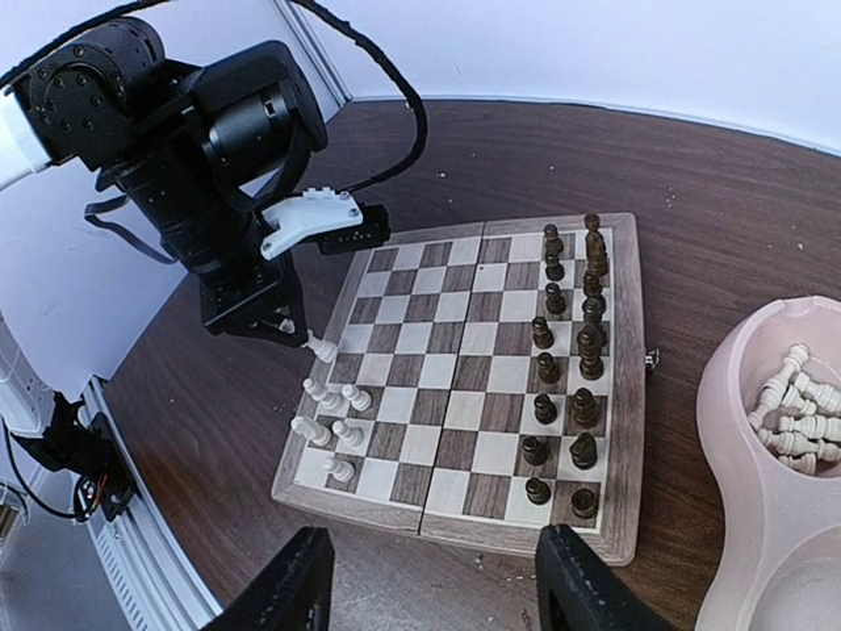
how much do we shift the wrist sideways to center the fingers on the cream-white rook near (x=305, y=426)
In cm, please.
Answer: 9.7 cm left
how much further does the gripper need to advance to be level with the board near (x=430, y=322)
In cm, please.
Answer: 28.4 cm
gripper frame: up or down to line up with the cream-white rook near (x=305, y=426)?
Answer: down
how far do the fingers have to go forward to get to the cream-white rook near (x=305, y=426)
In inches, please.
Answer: 8.0 in
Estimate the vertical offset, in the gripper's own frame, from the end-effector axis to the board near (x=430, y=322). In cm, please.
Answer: 7.5 cm down
